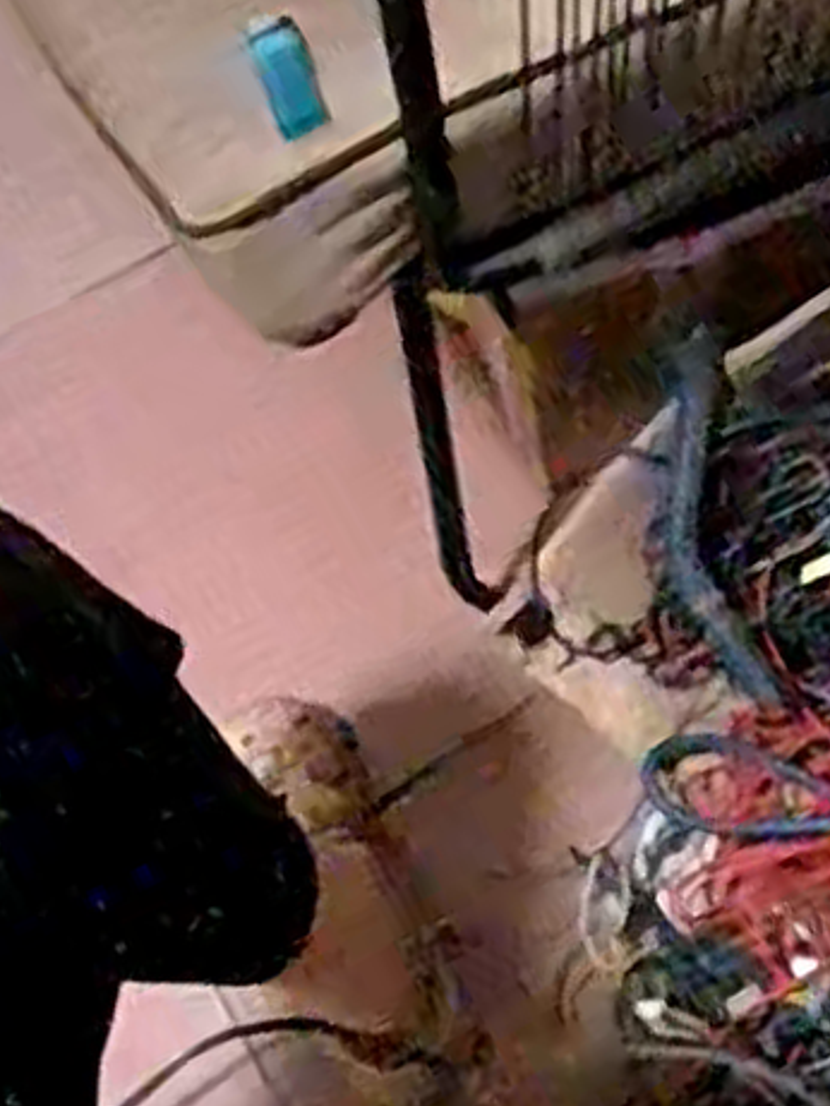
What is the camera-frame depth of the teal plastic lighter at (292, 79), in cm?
77.3
